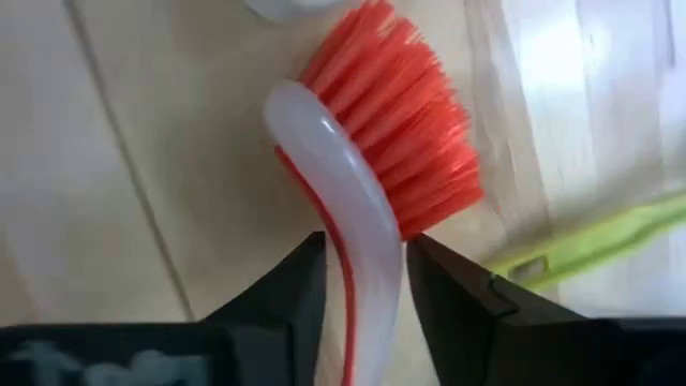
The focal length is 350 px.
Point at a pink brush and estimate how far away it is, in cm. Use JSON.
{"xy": [364, 204], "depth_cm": 9.0}
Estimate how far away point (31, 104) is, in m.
0.089
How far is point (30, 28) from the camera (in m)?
0.088
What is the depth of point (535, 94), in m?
0.137
